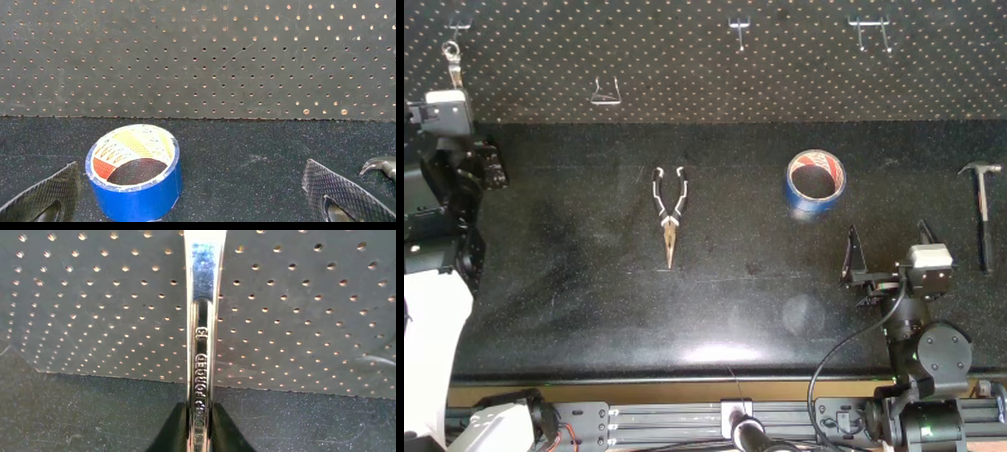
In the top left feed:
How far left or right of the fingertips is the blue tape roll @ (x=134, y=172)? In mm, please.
Left by 70 mm
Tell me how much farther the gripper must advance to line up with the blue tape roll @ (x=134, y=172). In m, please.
0.13 m
